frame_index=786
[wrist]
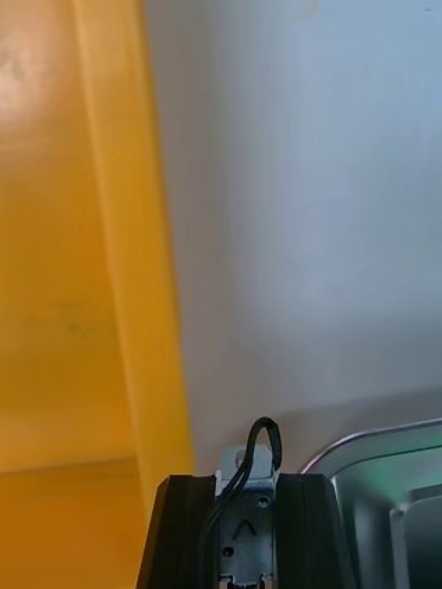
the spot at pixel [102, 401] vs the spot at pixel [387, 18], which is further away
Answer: spot at pixel [102, 401]
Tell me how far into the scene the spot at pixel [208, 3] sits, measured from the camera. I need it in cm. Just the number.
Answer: 19.1
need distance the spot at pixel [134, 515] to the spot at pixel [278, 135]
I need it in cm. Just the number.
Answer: 15.2
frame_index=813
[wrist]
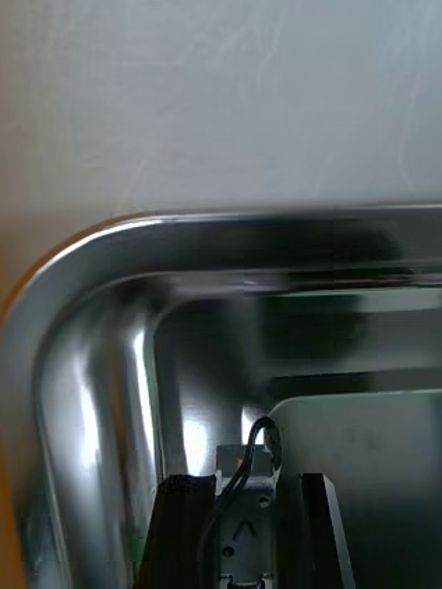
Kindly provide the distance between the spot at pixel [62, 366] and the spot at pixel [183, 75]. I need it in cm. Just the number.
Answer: 7.1
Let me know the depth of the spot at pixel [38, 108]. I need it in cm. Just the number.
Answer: 12.6
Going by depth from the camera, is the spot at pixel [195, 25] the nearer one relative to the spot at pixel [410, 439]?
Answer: Yes.
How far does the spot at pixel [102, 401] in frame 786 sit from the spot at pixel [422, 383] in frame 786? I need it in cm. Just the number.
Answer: 13.7
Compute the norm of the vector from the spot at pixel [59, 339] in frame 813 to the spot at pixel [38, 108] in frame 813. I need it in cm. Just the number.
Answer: 5.4
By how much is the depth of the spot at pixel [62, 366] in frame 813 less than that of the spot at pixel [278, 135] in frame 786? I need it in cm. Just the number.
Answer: 8.2
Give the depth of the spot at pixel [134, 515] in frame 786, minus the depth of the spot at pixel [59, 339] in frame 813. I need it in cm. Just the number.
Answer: 9.3
